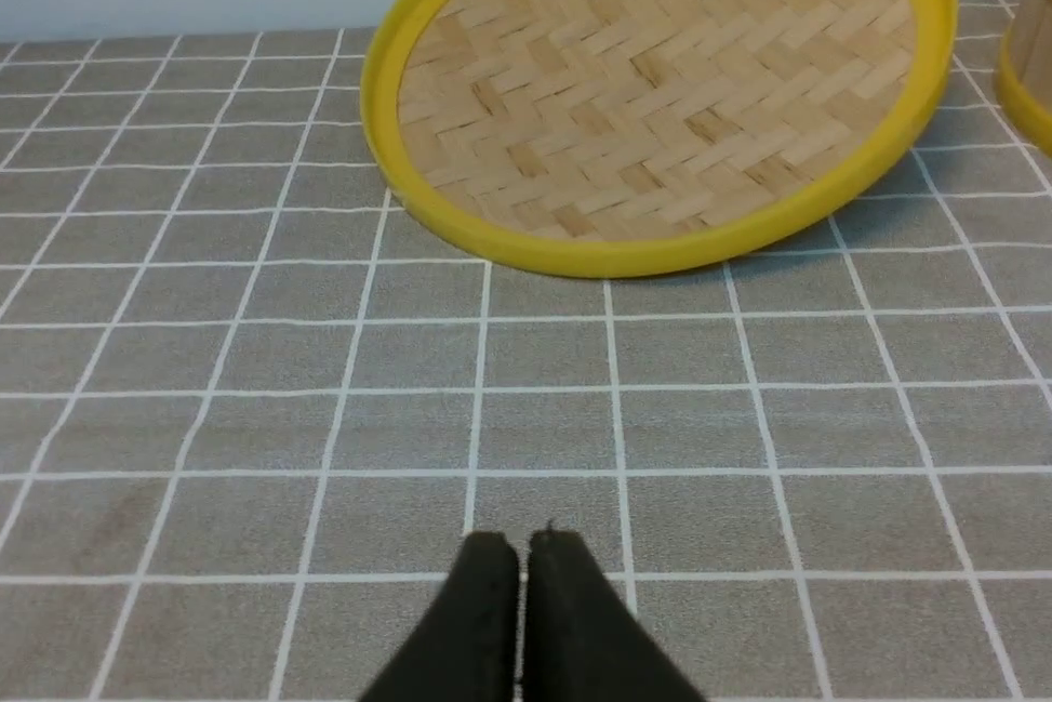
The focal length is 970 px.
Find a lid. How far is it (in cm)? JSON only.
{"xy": [661, 110], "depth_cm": 42.8}
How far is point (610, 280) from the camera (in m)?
0.381
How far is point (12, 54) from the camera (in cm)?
57.0
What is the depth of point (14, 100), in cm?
52.4
